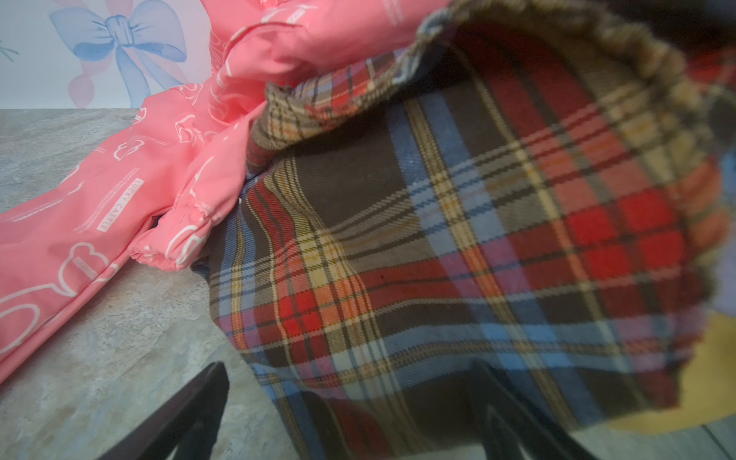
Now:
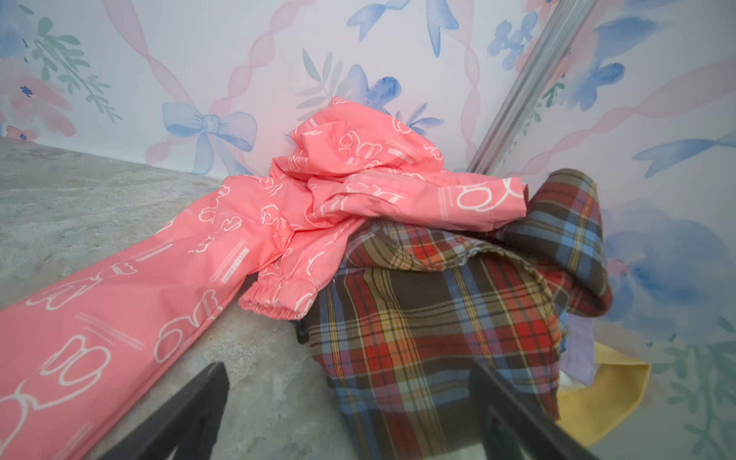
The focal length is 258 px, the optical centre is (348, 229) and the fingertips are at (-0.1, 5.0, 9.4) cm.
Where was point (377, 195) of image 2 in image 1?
[268, 20]
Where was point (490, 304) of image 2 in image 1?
[496, 177]
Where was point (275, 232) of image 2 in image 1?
[191, 151]
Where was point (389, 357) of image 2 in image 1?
[316, 311]
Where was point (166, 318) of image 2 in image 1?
[4, 291]
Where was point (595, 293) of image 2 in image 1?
out of view
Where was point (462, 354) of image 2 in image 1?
[444, 297]
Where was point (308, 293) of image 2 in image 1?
[188, 225]
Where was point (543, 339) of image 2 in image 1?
[659, 243]
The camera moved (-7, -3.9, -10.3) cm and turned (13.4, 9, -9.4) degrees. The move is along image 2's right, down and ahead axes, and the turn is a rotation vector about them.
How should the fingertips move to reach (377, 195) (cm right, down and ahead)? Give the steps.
In image 1: (268, 20)
Lens distortion: small
With the camera's turn undone = (268, 20) rotated by (-13.4, -9, 9.4) degrees = (265, 86)
Disparity in x = 265 - 377 = -112 px
Pixels from centre = 265 - 348 = -83 px
Depth = (focal length · move right - pixels from centre · move ahead) / disparity = (258 · (-7) - (-83) · (-10.3)) / (-112) = (-1806 - 854.9) / (-112) = -2660.9 / (-112) = 23.8 cm
Right of the camera ≈ 2.6 cm
Down from the camera ≈ -3.0 cm
From the fingertips = (right, down, depth) - fingertips = (2.6, -3.0, 23.8) - (-0.1, 5.0, 9.4) = (2.7, -8.0, 14.4) cm
If I closed now, would that point be between the fingertips? no
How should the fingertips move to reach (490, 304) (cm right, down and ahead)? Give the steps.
In image 1: (496, 177)
Lens distortion: small, but non-square pixels can throw off triangulation
Depth ≈ 18.0 cm
Right of the camera ≈ 10.0 cm
Down from the camera ≈ 4.9 cm
From the fingertips = (right, down, depth) - fingertips = (10.0, 4.9, 18.0) - (-0.1, 5.0, 9.4) = (10.1, -0.1, 8.6) cm
If I closed now, would that point be between the fingertips? no
